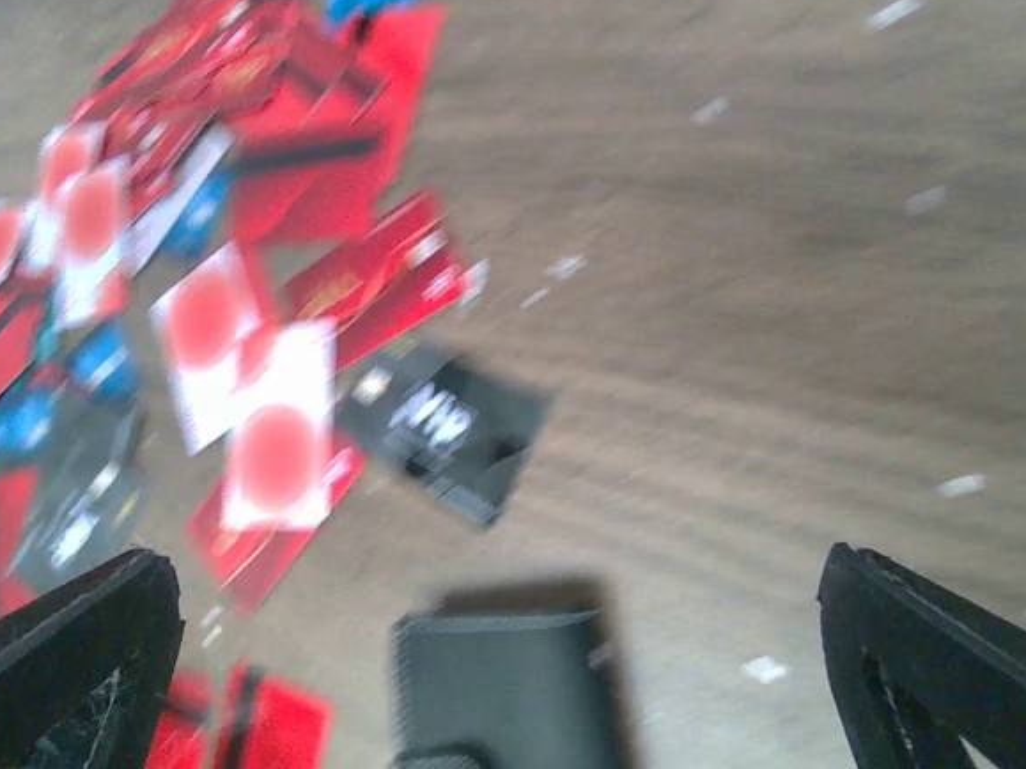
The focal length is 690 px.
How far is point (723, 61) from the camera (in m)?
0.25
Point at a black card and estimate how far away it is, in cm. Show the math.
Pixel: (442, 422)
Opposite edges: (412, 477), (466, 363)
Span in pixels = √((466 - 412)² + (477 - 363)²) = 126 px
Real span ≈ 4.9 cm
Distance from the camera = focal length × real span / span in pixels = 690 × 4.9 / 126 = 26.8 cm
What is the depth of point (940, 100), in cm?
21.5
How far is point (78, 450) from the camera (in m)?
0.35
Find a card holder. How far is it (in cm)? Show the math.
Pixel: (497, 690)
Opposite edges: (396, 689), (612, 689)
Span in pixels = 612 - 396 = 216 px
Real span ≈ 7.5 cm
Distance from the camera = focal length × real span / span in pixels = 690 × 7.5 / 216 = 24.0 cm
